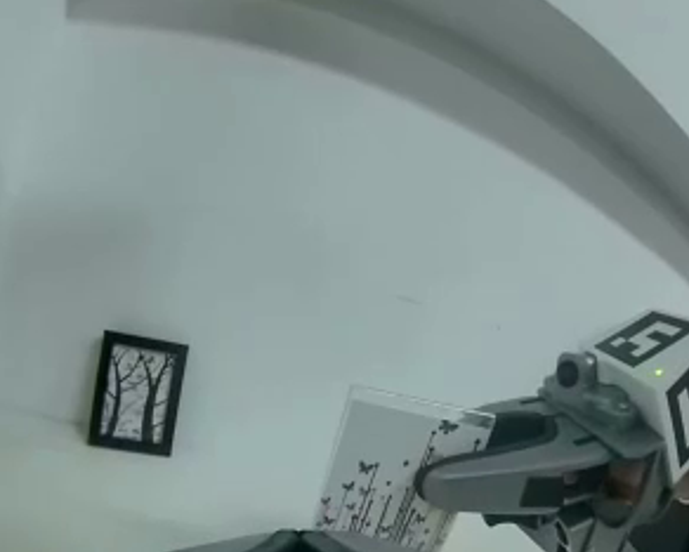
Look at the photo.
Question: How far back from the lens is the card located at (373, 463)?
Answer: Approx. 17.1 cm

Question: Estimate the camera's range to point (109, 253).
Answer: Approx. 40.3 cm

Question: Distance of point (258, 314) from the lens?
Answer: Approx. 46.2 cm

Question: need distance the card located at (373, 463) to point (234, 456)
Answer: Approx. 36.0 cm

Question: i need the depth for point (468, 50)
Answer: Approx. 56.1 cm

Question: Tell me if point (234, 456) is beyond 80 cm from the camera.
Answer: No

